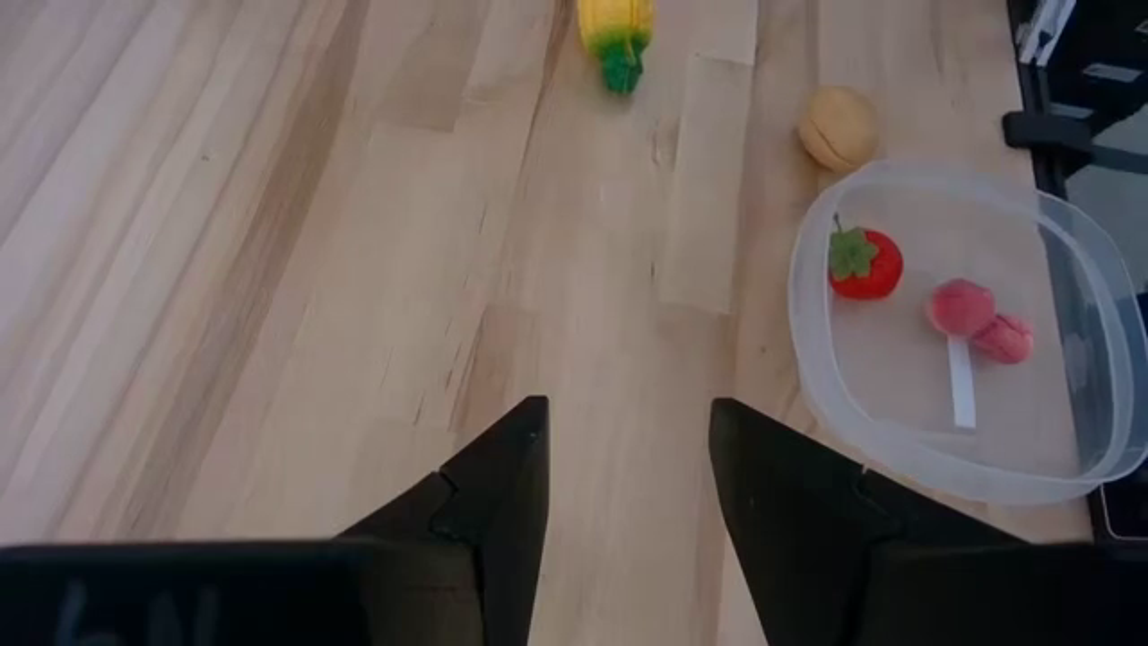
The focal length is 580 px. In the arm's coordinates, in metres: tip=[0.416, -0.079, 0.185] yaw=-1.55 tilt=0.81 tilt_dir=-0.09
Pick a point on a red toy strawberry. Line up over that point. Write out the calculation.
Red toy strawberry: at (867, 262)
Spot straight below the gripper: (555, 542)
Error right in the image ≈ 0.162 m
Error up in the image ≈ 0.138 m
Image right, in the arm's axes = (cos(yaw), sin(yaw)) = (cos(-1.55), sin(-1.55)) = (0.021, -1.000)
Image up, in the arm's axes = (-sin(yaw), cos(yaw)) = (1.000, 0.021)
Move = error right × image right + error up × image up = 0.162 × (0.021, -1.000) + 0.138 × (1.000, 0.021) = (0.141, -0.159) m
New position = tip + move = (0.416, -0.079) + (0.141, -0.159) = (0.557, -0.238) m
Length of the move = √(0.141² + (-0.159)²) = 0.213 m
Lined up to begin with (within 0.02 m)? 0.213 ≥ 0.02, so no
